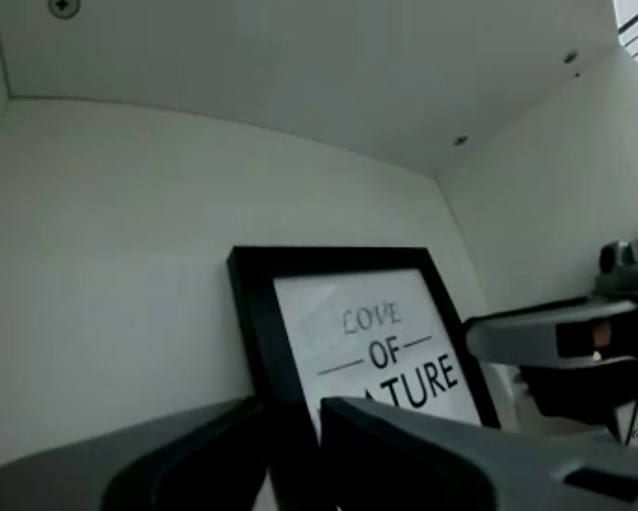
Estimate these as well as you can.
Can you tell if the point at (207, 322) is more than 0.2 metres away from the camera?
No.
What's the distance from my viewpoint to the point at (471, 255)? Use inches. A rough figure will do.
12 inches, roughly.
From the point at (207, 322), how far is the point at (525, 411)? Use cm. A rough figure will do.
It's about 31 centimetres.
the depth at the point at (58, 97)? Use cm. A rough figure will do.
Somewhere near 10 centimetres.
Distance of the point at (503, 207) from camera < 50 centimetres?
Yes.
